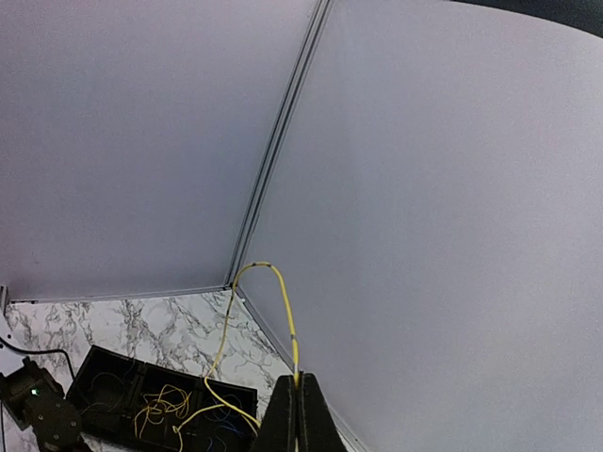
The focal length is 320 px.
(1) Which is farther away in this picture, the point at (230, 294) or the black tray located at (104, 381)?
Solution: The point at (230, 294).
(2) Determine whether the point at (382, 330) is positioned at a distance of less than 10 inches from the camera. Yes or no?
Solution: No.
(3) Say the depth of the point at (254, 282). A rough figure will do. Write numbers in words.
Solution: Thirty-nine inches.
(4) which of the point at (396, 175) and the point at (464, 395) does the camera see from farther away
Solution: The point at (396, 175).
(5) whether the point at (480, 229) is farther from the viewer than the point at (181, 285)
Yes or no?
Solution: No.
